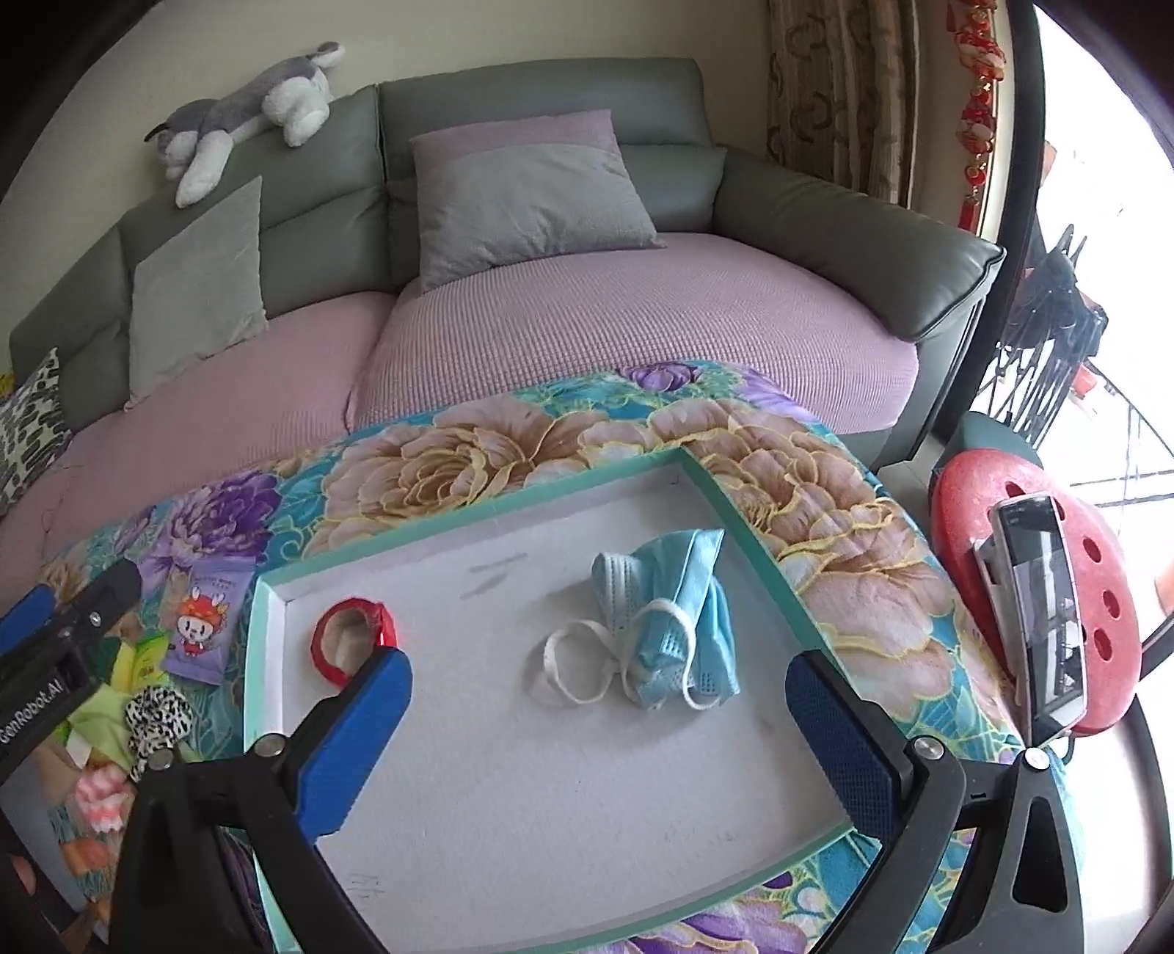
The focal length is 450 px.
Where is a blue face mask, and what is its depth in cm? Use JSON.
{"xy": [666, 634], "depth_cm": 18.7}
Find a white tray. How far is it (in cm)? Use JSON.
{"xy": [511, 820], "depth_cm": 16.8}
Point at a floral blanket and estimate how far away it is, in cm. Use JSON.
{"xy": [866, 574], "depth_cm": 22.6}
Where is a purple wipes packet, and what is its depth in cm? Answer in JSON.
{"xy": [218, 581], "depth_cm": 24.1}
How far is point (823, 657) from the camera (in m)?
0.10
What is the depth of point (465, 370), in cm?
44.3
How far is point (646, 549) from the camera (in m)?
0.24
